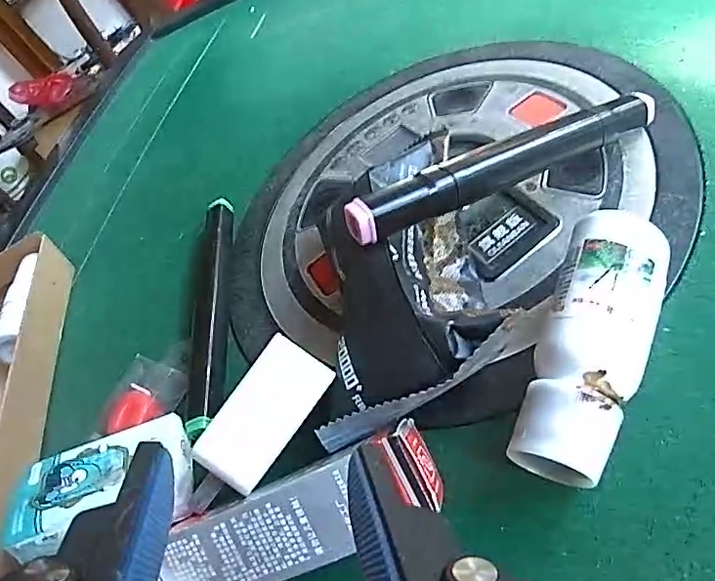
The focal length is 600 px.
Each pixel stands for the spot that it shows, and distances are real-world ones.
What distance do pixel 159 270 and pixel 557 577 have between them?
0.909 ft

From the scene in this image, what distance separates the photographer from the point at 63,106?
2371 mm

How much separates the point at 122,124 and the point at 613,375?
0.527 meters

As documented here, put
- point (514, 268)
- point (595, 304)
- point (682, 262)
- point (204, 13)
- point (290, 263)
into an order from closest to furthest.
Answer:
point (595, 304)
point (682, 262)
point (514, 268)
point (290, 263)
point (204, 13)

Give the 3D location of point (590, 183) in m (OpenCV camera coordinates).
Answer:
(0.099, -0.044, 0.237)

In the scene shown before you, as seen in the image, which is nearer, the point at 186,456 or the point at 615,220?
the point at 615,220

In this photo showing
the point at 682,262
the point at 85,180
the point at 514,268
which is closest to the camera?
the point at 682,262

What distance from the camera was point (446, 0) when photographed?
0.392 m

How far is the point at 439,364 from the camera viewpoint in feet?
0.594

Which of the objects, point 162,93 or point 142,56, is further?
point 142,56

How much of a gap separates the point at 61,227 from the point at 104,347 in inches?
7.54

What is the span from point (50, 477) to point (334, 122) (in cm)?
25.2

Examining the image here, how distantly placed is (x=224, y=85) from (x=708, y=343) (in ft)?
1.381

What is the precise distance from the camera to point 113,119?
0.571 metres

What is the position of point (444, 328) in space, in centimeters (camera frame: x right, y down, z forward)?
(2.7, 1.2, 18.4)

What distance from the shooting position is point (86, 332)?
343mm

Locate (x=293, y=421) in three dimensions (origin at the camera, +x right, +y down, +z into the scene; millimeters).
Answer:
(-20, 41, 187)

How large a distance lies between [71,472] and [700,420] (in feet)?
0.754

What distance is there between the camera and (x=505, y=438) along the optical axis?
0.189m

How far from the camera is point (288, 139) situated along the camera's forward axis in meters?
0.369

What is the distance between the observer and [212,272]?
29.8cm

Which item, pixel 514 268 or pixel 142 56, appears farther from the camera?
pixel 142 56

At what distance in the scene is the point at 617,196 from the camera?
0.226 meters
